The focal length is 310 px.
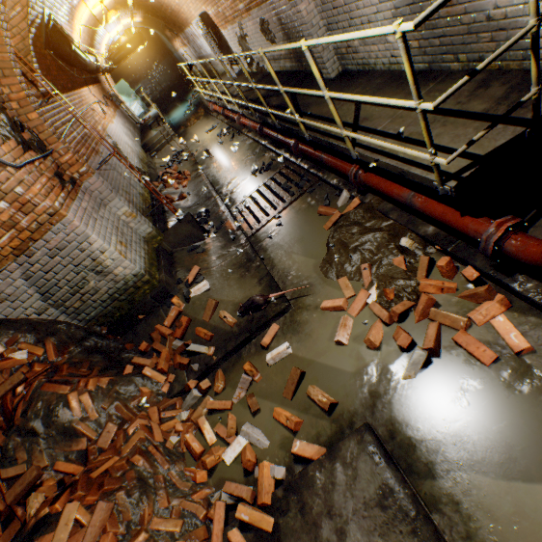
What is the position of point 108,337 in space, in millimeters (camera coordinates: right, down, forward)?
(-2525, 1021, 4788)

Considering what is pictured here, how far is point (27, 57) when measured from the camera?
5280mm

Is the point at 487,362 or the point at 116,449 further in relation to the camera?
the point at 116,449

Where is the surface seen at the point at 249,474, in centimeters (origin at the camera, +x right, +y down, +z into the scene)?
(-21, 195, 301)

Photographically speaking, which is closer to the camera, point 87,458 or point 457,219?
point 457,219

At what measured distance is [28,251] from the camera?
153 inches

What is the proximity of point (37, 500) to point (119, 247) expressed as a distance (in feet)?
9.62

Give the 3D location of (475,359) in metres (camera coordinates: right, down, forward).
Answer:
(1.67, 0.72, 2.56)

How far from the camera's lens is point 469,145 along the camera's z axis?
7.45 feet

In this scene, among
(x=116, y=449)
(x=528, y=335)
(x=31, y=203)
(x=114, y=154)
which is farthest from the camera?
(x=114, y=154)

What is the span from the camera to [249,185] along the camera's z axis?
693 centimetres

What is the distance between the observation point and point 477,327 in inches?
106

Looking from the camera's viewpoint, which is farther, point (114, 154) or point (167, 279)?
point (114, 154)

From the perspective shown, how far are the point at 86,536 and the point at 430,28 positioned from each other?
590 centimetres

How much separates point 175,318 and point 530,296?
414cm

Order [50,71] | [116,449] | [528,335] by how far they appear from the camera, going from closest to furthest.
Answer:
[528,335]
[116,449]
[50,71]

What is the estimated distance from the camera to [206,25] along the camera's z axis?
9.22 m

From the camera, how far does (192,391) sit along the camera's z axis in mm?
3891

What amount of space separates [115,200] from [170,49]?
22323mm

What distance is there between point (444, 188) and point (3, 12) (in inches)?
215

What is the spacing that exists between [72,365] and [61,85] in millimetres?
6484

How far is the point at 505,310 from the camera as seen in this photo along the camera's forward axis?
2.65 m

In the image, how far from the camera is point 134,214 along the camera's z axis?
17.6 ft
